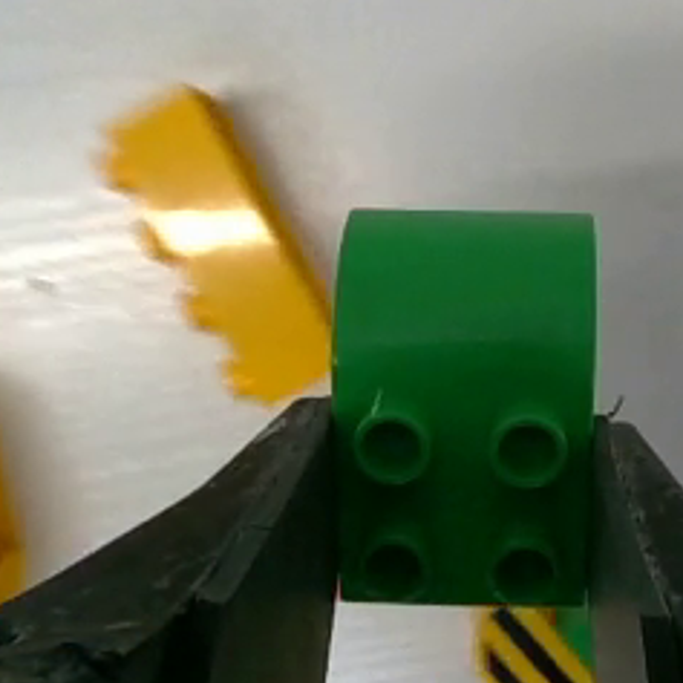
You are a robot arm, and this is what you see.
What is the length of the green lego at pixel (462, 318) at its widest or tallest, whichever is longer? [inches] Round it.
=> 2
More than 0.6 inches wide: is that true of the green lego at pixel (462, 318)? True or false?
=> True
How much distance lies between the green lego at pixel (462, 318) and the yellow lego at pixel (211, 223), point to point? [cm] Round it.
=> 9
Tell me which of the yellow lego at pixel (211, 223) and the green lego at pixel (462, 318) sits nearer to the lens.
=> green lego
